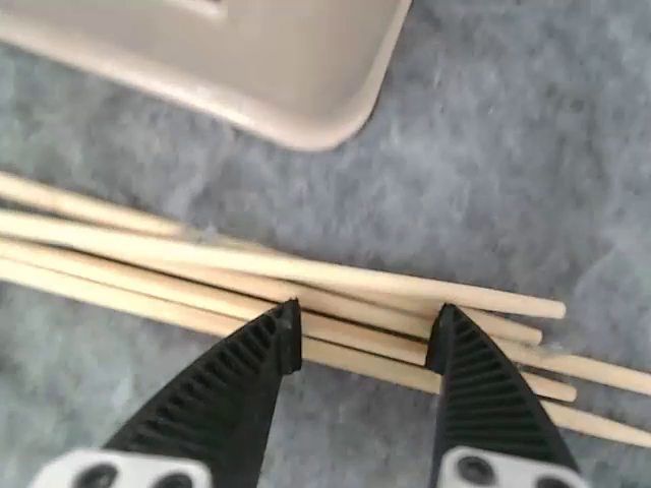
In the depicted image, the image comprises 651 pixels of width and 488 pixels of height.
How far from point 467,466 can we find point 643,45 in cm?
14.5

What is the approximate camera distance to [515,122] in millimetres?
145

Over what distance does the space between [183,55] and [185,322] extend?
83 millimetres

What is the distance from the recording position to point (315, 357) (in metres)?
0.145

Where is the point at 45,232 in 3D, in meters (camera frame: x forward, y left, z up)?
(0.140, 0.083, 0.003)

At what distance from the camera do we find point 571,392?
14.4 centimetres

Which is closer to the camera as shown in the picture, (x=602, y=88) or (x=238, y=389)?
(x=238, y=389)

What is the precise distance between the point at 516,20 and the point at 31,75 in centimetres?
15.3

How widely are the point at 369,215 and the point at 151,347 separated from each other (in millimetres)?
81

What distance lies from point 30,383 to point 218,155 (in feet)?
0.306

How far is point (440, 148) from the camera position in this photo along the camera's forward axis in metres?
0.145

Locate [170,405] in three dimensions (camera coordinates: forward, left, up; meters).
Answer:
(0.091, 0.030, -0.032)

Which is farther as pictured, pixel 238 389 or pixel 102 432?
pixel 102 432

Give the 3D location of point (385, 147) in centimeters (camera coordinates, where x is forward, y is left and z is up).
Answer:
(14.5, -2.0, 2.9)

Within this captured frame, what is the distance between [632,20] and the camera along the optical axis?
14.6 centimetres

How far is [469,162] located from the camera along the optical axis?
0.145 m

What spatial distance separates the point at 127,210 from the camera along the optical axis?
0.145 m

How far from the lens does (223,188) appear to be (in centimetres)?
14.5

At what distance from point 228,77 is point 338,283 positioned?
72mm

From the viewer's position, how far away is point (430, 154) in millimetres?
145
